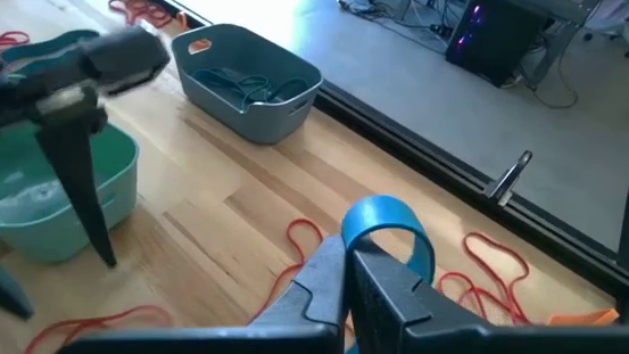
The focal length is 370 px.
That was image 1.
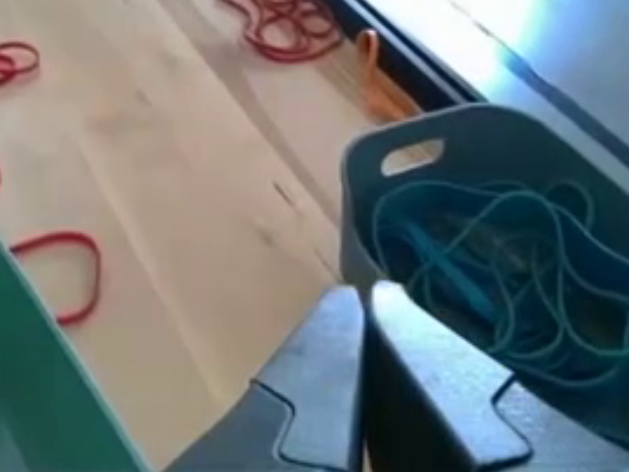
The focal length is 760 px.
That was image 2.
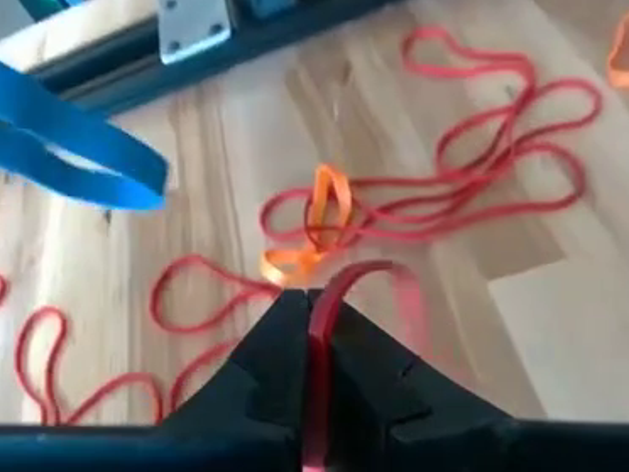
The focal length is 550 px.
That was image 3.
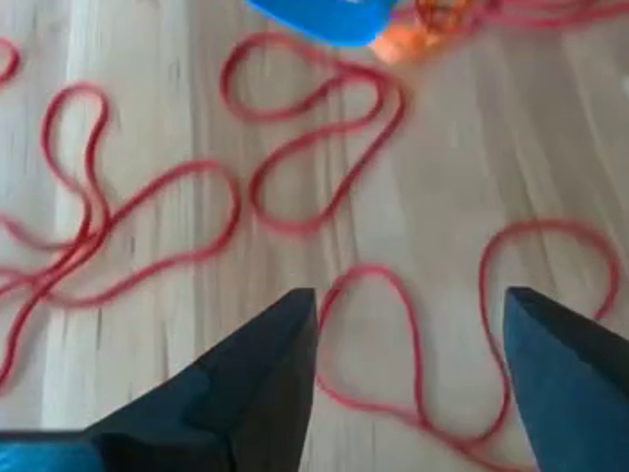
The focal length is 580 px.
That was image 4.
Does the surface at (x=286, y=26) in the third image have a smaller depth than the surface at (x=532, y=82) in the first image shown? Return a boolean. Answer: True
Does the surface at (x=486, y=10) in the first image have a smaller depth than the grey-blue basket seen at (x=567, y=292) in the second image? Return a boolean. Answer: False
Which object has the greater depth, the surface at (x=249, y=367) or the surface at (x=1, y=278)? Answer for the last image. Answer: The surface at (x=1, y=278).
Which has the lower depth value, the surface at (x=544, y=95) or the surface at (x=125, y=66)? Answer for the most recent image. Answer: The surface at (x=544, y=95).
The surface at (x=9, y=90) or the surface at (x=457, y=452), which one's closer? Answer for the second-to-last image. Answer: The surface at (x=457, y=452).
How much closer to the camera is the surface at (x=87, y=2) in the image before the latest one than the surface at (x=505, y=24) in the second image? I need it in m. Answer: 1.87 meters.
